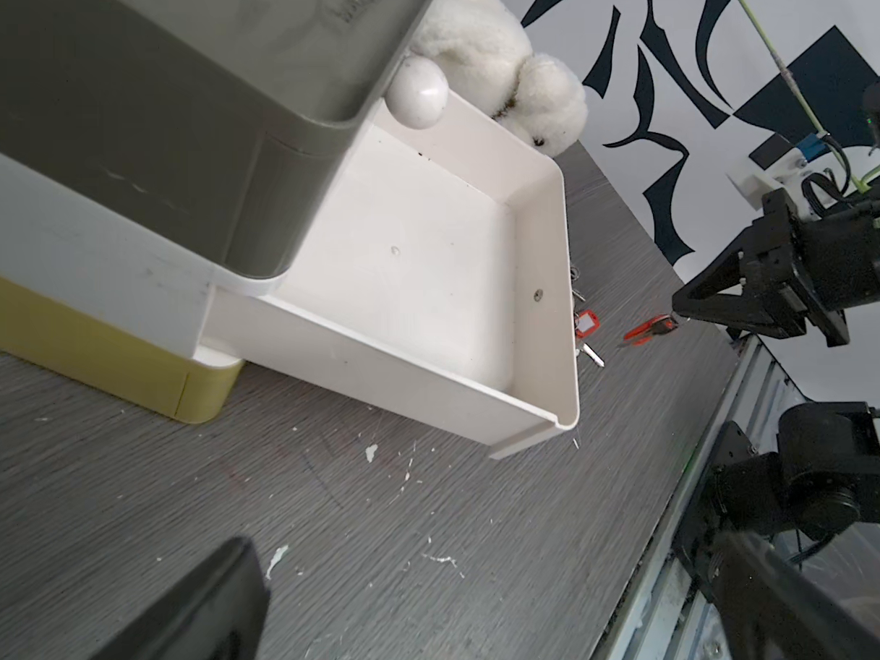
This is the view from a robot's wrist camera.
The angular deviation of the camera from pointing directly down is 41 degrees.
